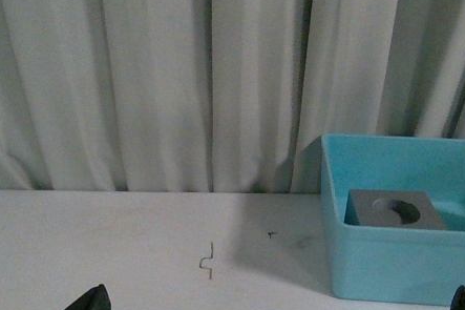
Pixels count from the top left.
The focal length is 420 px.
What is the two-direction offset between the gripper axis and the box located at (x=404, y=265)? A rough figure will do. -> right by 16 cm / down by 19 cm
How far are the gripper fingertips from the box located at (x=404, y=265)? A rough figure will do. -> 36 cm
